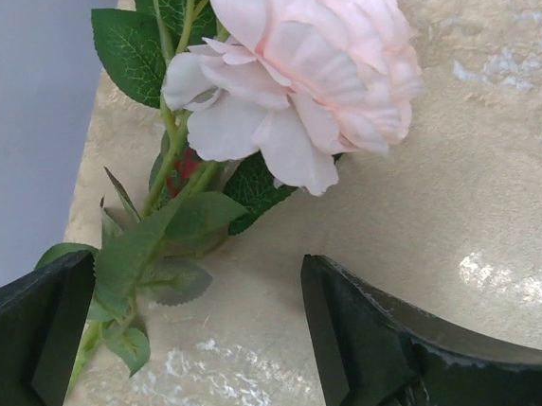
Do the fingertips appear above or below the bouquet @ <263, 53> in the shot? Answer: below
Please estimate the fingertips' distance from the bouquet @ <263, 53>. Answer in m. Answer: 0.078 m
